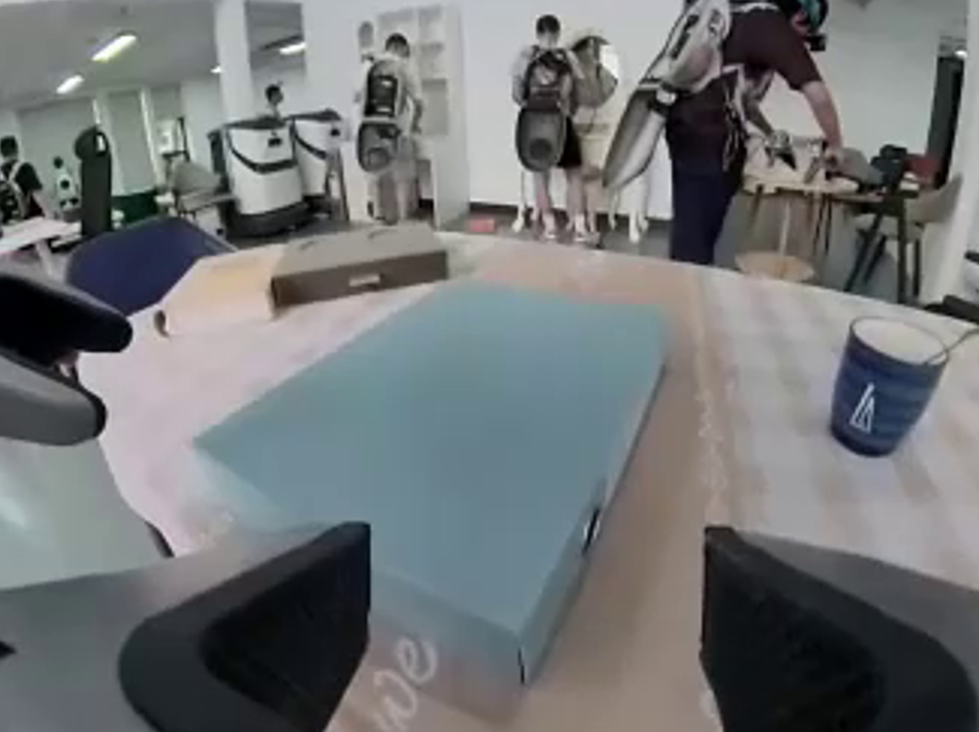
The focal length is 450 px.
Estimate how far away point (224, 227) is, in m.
3.821
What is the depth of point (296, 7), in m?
4.283
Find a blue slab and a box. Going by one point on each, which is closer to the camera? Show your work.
Blue slab: at (480, 426), depth ≈ 27.1 cm
Box: at (344, 263), depth ≈ 59.5 cm
Comparison: 27.1 < 59.5
Closer to the camera: blue slab
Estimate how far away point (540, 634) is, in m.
0.181
